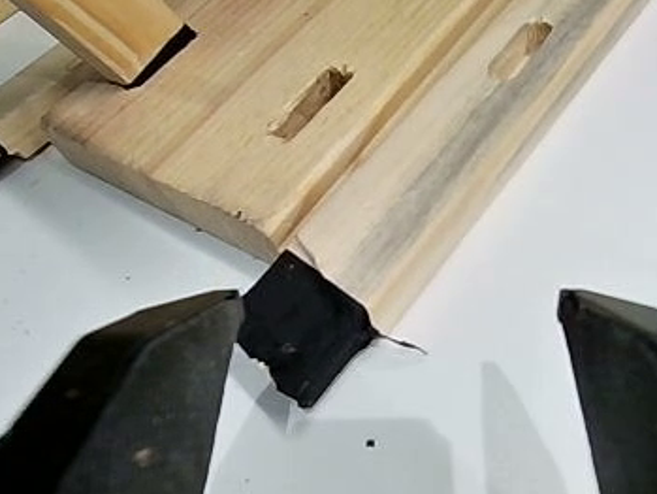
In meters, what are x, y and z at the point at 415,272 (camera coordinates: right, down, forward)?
(0.024, 0.007, 0.155)

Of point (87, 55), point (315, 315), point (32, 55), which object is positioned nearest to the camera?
point (315, 315)

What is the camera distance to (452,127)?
174 millimetres

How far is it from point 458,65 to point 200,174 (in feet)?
0.302

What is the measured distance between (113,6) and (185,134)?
0.185ft

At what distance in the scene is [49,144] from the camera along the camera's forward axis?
0.277 m

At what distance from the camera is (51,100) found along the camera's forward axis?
0.268 meters

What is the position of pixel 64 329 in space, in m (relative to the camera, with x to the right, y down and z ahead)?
(-0.085, 0.027, 0.204)

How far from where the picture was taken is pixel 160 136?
21.4cm

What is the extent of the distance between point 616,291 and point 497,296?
32 millimetres

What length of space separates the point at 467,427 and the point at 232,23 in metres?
0.189

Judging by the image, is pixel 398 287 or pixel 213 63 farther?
pixel 213 63

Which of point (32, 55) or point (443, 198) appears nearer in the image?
point (443, 198)

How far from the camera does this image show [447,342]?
15.1 cm

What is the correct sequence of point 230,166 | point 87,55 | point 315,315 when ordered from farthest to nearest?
point 87,55 → point 230,166 → point 315,315

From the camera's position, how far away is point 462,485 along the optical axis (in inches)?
4.99

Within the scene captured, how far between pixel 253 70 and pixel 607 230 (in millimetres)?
139

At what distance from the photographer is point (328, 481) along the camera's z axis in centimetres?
13.9

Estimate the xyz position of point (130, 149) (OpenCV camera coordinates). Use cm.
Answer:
(-6.7, -3.3, 21.4)

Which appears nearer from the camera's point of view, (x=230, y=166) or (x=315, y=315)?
(x=315, y=315)

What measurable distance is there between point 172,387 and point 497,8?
180 mm

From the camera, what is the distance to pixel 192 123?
0.212 metres

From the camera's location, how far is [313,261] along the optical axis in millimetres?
160
